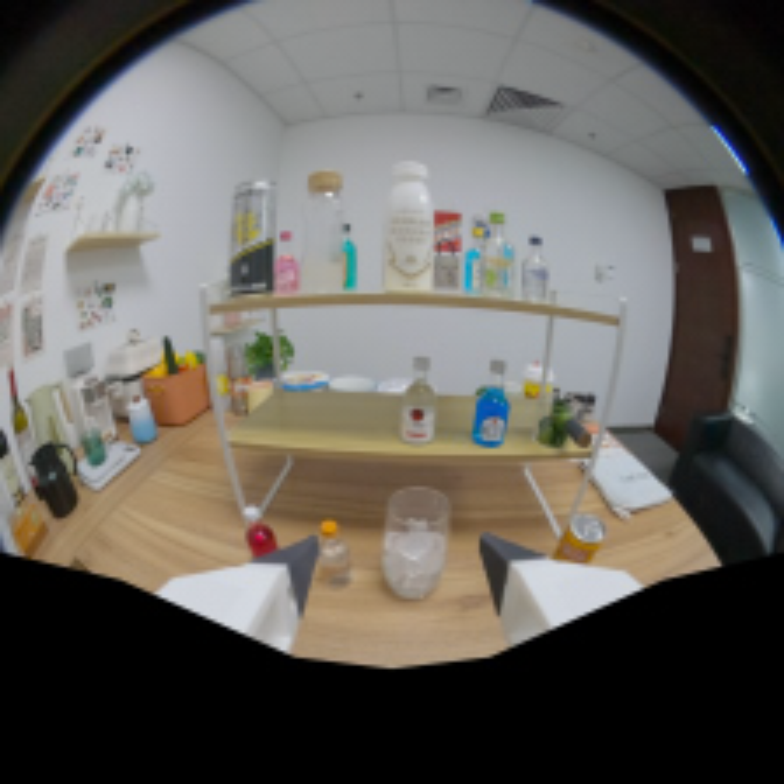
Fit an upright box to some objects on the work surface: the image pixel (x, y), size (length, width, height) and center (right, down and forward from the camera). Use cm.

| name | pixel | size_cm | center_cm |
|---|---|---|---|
| small bottle with orange cap | [334, 554] | [3.4, 2.4, 9.7] | [-6.7, 19.2, 30.8] |
| clear glass with ice | [418, 519] | [6.7, 6.2, 13.4] | [2.5, 17.5, 30.3] |

